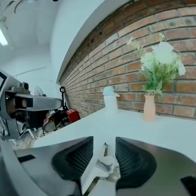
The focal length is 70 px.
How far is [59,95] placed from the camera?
2327 millimetres

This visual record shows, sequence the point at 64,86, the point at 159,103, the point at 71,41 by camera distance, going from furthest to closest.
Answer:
the point at 64,86, the point at 71,41, the point at 159,103

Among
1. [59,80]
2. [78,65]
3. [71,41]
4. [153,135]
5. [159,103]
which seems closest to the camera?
[153,135]

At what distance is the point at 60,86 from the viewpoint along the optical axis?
2.35 m

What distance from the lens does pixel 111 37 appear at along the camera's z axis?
1.228 ft

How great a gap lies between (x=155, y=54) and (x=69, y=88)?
151.8 centimetres

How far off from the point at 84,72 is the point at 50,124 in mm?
1109

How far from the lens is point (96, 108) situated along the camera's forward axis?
768 mm

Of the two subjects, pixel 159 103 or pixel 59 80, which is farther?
pixel 59 80

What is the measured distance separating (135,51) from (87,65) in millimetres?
505

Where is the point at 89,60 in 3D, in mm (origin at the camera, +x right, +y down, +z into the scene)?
(-81, -368, 624)

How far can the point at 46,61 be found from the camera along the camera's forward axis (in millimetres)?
2078

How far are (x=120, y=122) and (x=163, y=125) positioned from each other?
20.4 cm

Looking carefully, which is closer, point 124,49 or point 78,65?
point 124,49

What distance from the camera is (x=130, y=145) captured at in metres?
0.07

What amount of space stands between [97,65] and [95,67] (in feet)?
0.11

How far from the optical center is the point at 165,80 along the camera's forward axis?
157 mm

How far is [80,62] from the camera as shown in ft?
2.52

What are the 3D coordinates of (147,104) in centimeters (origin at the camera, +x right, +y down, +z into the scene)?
(21.4, 2.6, 25.8)

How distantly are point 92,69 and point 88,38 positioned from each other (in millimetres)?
307

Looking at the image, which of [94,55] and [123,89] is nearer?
[123,89]

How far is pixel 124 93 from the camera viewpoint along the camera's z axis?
0.43 m

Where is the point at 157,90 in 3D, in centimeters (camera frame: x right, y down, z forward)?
(21.2, -3.0, 19.6)
